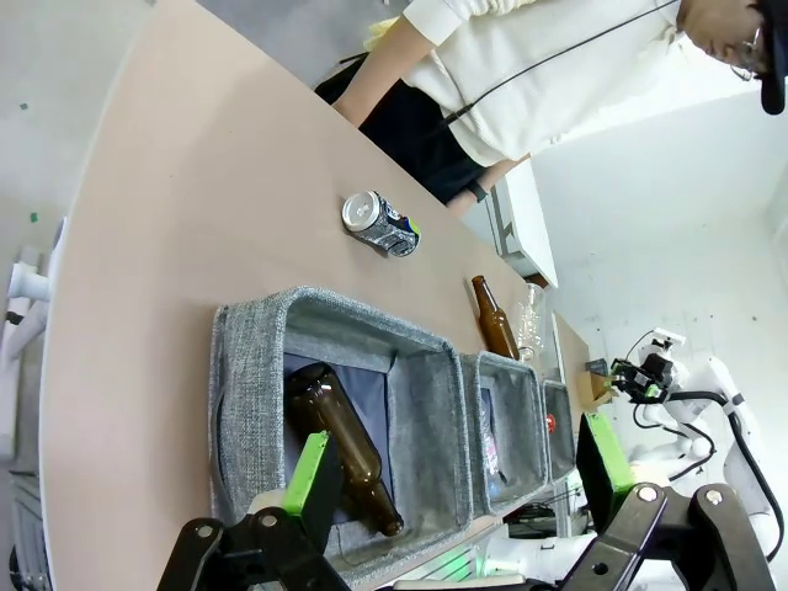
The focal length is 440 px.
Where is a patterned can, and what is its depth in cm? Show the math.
Position in the image: (371, 218)
Edges: (366, 241), (393, 209)
Size in the image = sqrt((393 - 366)^2 + (241 - 209)^2) = 42 px
True size: about 5.1 cm
Distance = focal length * true size / size in the image = 440 * 5.1 / 42 = 53.4 cm
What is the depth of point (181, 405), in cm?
29.0
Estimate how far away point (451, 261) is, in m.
0.82
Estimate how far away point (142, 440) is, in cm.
25.6
